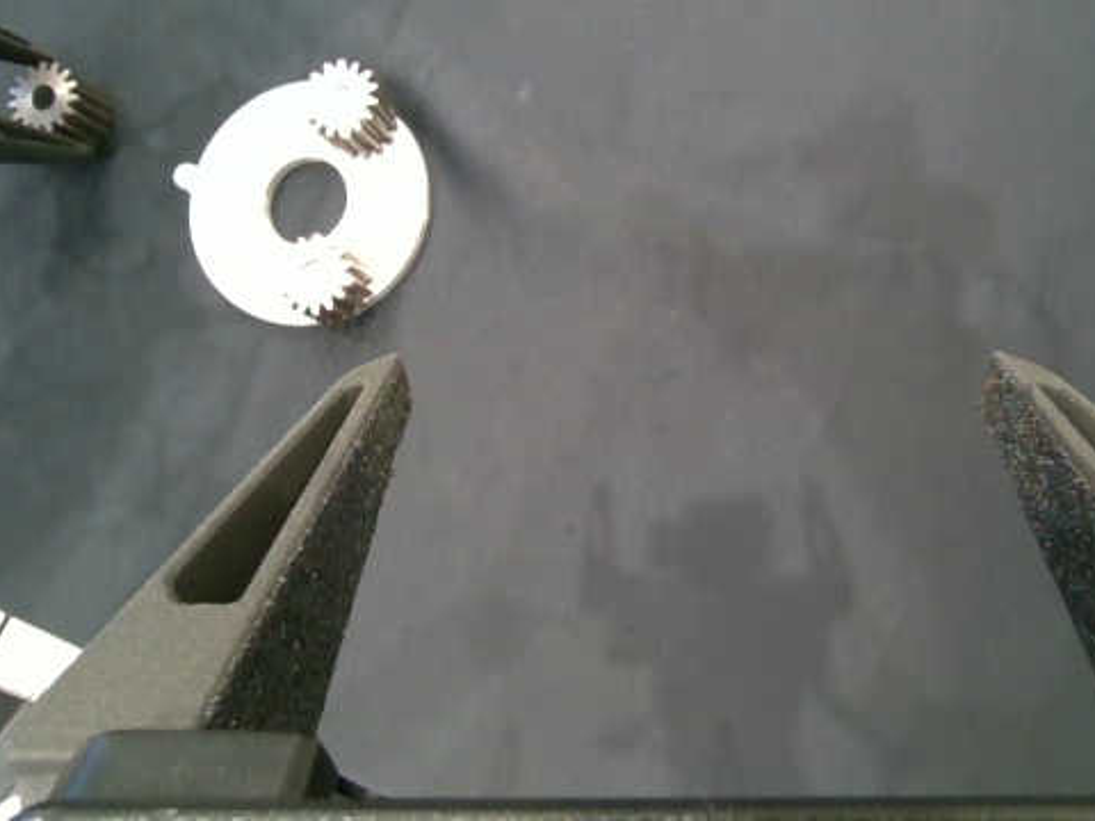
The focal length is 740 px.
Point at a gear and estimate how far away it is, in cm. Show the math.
Pixel: (354, 117)
Edges: (315, 126), (382, 93)
Apparent size = sqrt((382 - 315)^2 + (126 - 93)^2) = 75 px
True size ≈ 4.0 cm
Depth = focal length * true size / apparent size = 740 * 4.0 / 75 = 39.5 cm
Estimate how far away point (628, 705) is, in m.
0.371
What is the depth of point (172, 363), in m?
0.417
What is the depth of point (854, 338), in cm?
37.2
